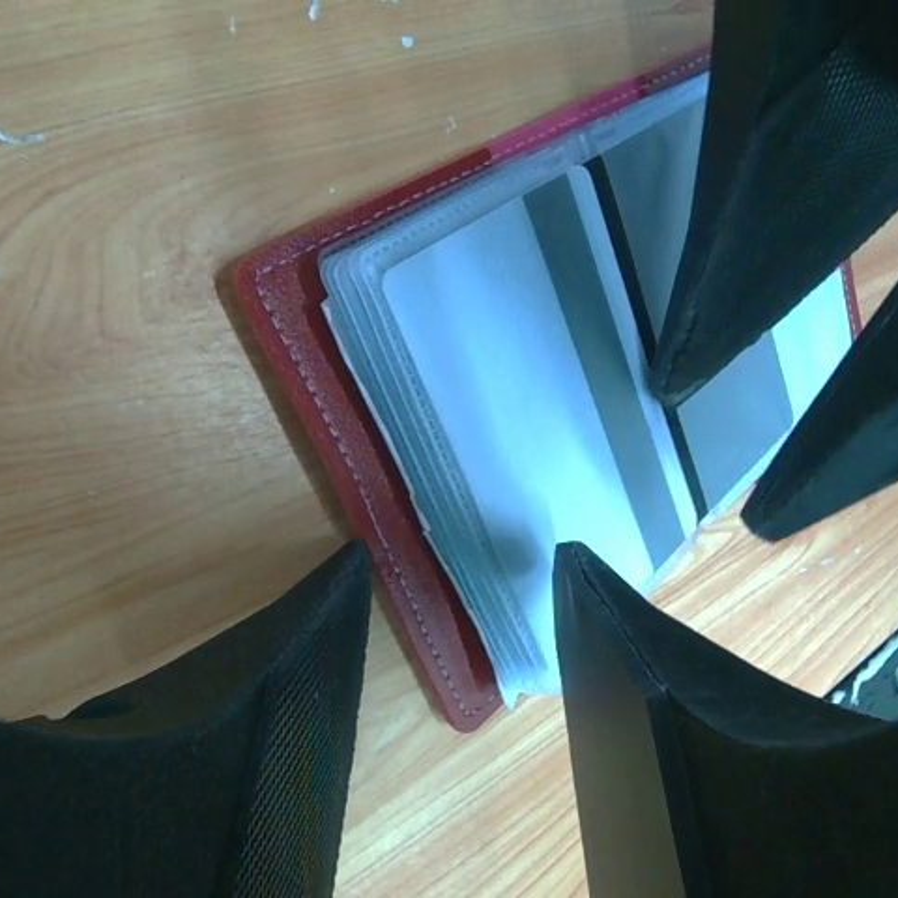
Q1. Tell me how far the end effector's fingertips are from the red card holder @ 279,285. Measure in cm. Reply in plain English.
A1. I'd put it at 5.8 cm.

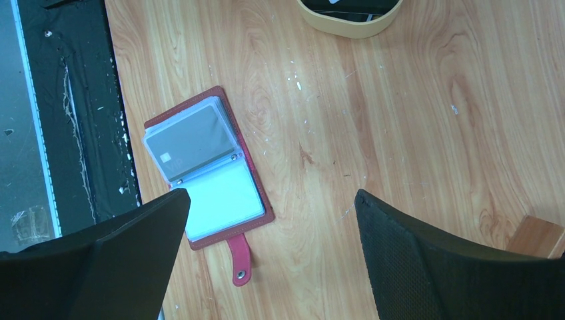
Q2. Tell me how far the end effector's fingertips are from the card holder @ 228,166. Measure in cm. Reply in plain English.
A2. I'd put it at 16.8 cm.

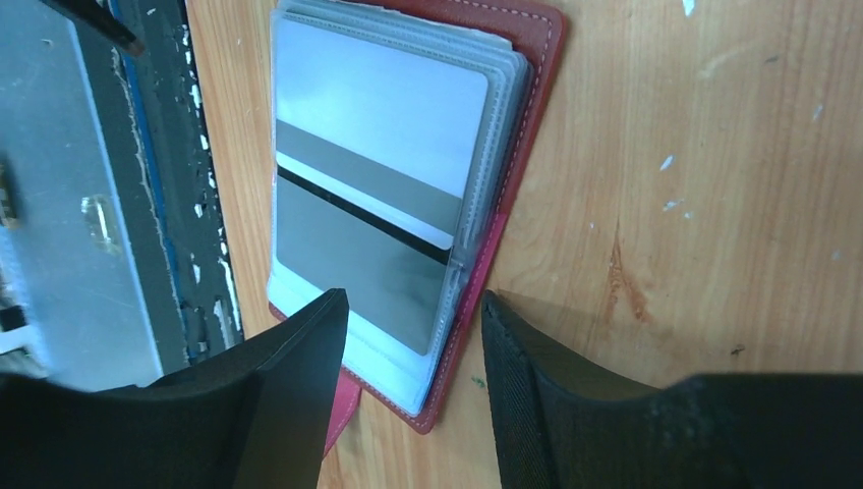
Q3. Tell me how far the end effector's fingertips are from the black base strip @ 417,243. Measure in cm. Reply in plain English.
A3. I'd put it at 1.9 cm.

